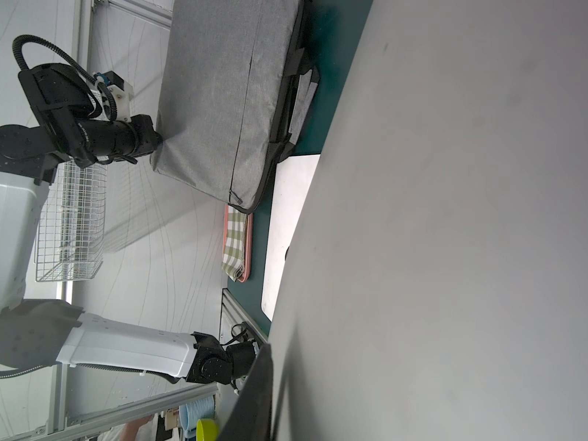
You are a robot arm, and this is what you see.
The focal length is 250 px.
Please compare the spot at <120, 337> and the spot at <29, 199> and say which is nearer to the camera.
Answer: spot at <29, 199>
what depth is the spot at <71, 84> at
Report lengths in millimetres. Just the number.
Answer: 341
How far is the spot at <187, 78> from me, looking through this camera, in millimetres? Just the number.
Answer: 435
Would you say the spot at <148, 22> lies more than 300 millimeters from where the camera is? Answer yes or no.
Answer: yes
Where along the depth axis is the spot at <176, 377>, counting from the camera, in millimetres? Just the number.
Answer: 451
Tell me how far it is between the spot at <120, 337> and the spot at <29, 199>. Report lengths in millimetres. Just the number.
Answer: 227
